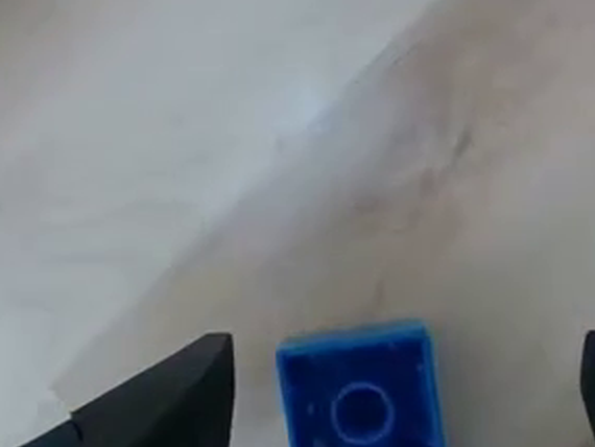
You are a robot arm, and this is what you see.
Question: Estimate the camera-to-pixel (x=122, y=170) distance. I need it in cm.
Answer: about 16.8 cm

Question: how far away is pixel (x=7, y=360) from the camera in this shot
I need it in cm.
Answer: about 17.0 cm

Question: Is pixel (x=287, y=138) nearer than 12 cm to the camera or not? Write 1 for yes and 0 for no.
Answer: 0

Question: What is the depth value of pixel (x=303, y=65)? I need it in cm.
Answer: about 16.5 cm

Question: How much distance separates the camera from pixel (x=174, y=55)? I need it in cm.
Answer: about 16.7 cm

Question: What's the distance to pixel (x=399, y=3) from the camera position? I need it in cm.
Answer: about 16.4 cm

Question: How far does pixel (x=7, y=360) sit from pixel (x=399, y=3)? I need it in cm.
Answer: about 12.9 cm

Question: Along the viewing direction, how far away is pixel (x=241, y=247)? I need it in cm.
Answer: about 16.6 cm

